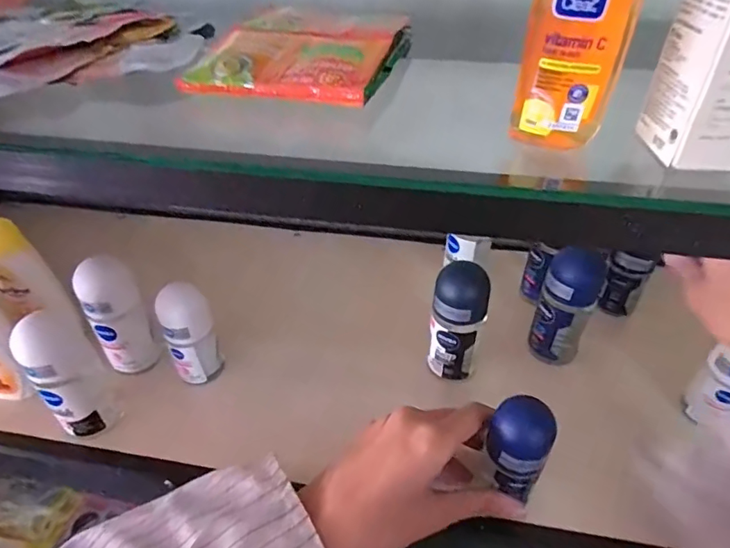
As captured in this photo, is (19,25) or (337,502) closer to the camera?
(337,502)

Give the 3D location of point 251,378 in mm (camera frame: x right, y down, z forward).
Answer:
(-157, 144, 680)

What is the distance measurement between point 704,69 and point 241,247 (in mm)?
515

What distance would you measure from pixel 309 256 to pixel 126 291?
1.082 feet

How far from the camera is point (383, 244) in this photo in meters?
0.702

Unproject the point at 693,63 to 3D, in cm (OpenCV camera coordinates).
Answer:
(12.0, -7.7, 18.1)

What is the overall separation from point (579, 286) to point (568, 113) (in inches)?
7.21

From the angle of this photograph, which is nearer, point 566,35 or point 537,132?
point 566,35

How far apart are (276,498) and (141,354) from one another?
0.180 metres

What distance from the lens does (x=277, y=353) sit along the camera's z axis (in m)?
0.691

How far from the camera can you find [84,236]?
558mm

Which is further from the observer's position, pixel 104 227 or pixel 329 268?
pixel 329 268

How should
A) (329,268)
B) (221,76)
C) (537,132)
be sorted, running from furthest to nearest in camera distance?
(329,268), (221,76), (537,132)

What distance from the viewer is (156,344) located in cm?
40.5

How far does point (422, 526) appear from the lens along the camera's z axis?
0.275 m

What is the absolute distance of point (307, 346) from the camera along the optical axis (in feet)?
2.316

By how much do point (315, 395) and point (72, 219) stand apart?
0.386 m

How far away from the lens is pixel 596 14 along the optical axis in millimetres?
176

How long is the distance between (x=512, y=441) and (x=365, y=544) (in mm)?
97

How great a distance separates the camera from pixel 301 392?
0.713 metres

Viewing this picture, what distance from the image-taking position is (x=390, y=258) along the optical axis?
71.4 centimetres

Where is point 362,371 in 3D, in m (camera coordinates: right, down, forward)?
(-0.004, 0.144, 0.735)

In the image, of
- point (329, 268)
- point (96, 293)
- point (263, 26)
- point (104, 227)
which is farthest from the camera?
point (329, 268)
